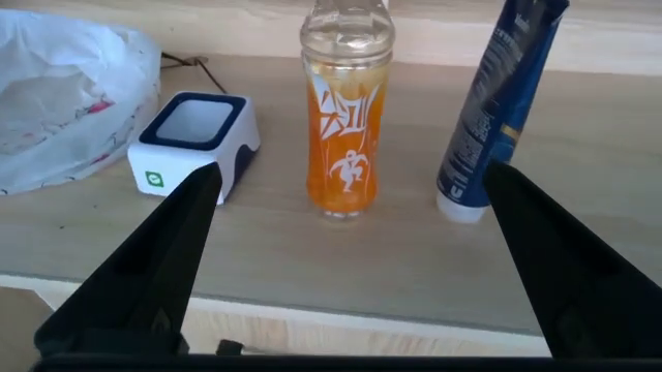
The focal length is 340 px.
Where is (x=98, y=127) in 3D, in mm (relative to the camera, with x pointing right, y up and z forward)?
(-269, 65, 394)

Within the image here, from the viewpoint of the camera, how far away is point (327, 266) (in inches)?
11.70

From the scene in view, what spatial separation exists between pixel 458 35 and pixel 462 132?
1.226ft

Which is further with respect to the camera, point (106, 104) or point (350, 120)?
point (106, 104)

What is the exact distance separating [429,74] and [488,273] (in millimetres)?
388

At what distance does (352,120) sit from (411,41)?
41.2 centimetres

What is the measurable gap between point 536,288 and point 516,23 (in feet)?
0.666

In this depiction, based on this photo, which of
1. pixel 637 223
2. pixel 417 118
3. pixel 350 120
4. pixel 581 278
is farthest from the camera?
pixel 417 118

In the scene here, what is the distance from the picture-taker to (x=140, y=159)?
32.2 cm

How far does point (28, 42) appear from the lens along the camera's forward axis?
18.85 inches

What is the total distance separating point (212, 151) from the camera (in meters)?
0.317

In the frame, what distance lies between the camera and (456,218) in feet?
1.051

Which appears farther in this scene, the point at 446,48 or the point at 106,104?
the point at 446,48

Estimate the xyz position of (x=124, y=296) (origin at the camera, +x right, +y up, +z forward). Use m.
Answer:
(-0.042, -0.023, 0.069)

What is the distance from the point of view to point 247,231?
0.324 meters

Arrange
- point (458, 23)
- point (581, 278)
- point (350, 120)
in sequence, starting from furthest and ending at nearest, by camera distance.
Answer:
point (458, 23) > point (350, 120) > point (581, 278)

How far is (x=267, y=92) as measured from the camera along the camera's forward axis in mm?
534

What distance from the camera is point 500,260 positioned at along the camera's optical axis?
30.3 cm

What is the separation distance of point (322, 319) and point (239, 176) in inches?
7.09

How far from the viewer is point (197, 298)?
0.275 m

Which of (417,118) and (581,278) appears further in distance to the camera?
(417,118)

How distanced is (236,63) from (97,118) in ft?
0.927

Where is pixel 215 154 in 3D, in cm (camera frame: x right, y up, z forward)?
(-10.6, 2.7, 31.5)
